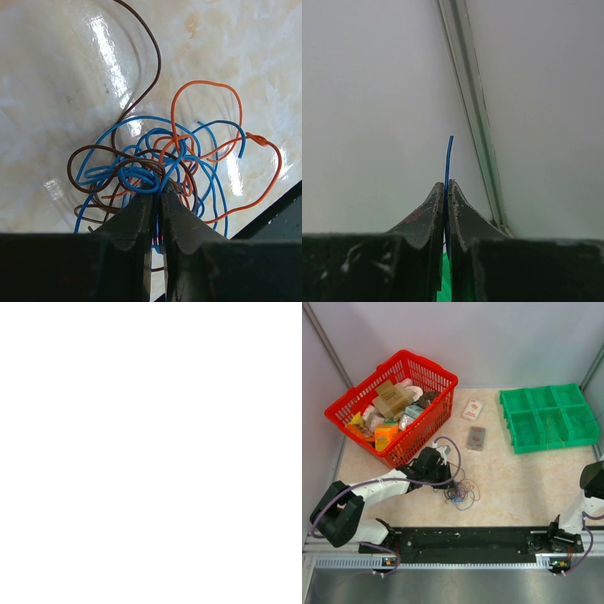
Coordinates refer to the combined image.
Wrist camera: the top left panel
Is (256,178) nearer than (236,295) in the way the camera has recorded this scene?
No

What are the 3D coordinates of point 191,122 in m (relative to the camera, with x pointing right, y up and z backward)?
(0.030, 0.022, -0.202)

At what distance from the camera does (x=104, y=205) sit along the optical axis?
0.17m

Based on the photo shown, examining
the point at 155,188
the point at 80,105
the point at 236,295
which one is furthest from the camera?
the point at 80,105

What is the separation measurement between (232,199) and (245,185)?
0.02 m

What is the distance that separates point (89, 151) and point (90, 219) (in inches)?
1.91

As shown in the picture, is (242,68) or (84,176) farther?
(242,68)

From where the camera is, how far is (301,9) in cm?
22.7

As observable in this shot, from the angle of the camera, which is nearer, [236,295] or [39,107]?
[236,295]

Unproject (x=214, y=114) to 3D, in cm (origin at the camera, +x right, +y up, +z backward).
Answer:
(5.1, 2.9, -21.1)

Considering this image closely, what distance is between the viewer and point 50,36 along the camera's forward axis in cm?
13.8

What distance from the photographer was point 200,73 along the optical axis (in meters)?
0.19

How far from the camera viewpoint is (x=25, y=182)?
153mm

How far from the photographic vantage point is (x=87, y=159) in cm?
16.8

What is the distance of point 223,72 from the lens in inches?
8.00

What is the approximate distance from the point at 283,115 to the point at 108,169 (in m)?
0.19

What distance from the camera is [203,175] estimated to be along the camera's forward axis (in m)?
0.22

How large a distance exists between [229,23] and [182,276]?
0.19 m

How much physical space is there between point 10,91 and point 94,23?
58 millimetres

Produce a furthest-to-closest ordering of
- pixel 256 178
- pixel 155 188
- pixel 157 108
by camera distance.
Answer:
pixel 256 178 → pixel 157 108 → pixel 155 188

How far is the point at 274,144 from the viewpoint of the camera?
26.4cm

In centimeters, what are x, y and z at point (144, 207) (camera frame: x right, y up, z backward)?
(-0.3, -2.2, -10.5)

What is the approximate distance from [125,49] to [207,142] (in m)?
0.10
